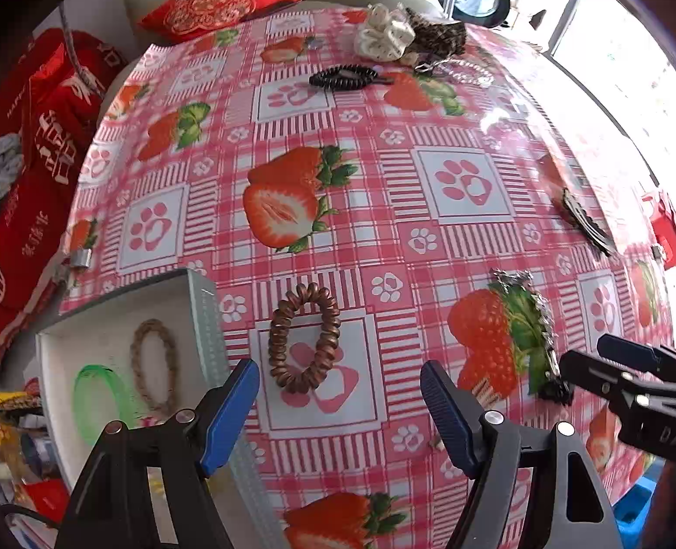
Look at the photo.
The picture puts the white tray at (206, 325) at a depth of 13.4 cm.
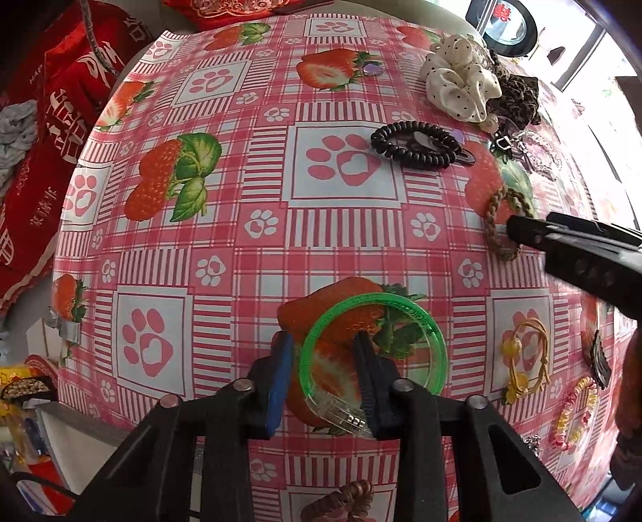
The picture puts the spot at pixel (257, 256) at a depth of 13.6 cm.
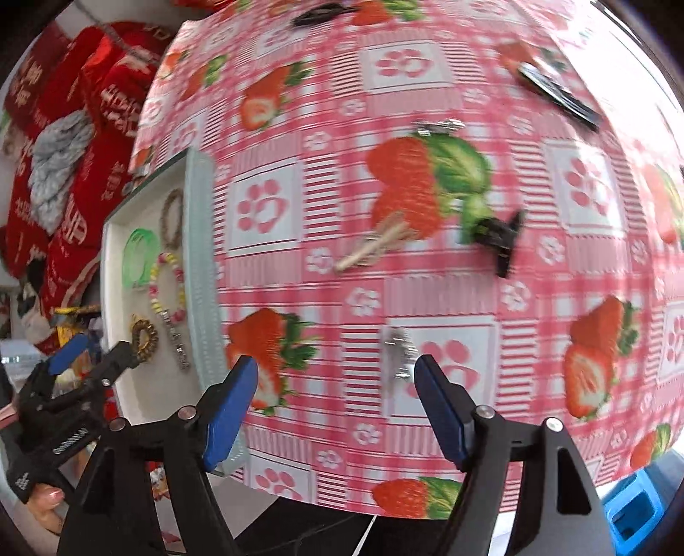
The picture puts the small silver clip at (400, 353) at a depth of 15.8 cm.
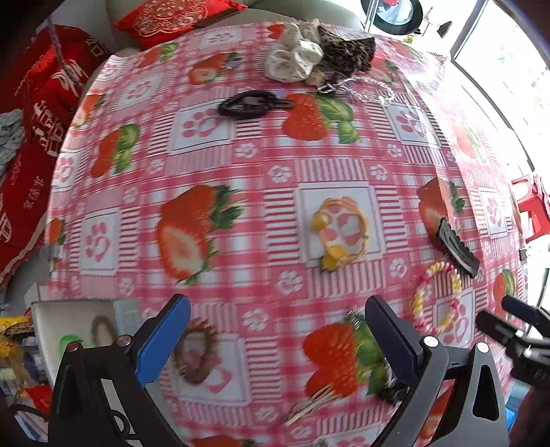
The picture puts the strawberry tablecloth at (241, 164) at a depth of 18.6 cm.
